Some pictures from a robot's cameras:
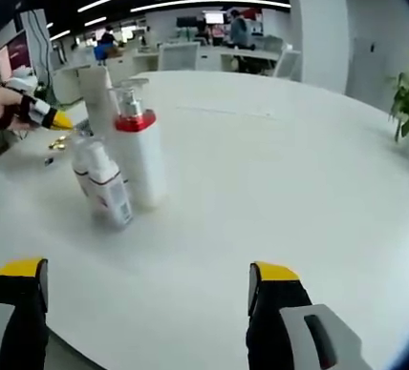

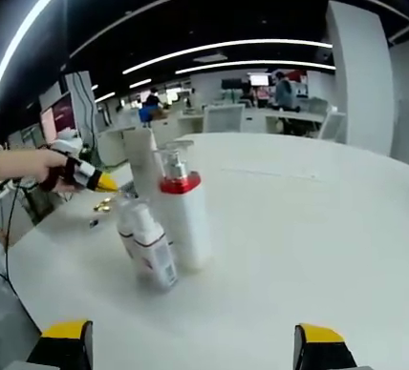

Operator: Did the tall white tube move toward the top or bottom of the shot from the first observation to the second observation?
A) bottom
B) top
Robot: A) bottom
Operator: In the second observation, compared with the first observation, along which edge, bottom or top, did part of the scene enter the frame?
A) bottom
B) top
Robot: B) top
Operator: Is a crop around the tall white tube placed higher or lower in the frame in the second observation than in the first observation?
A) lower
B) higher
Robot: A) lower
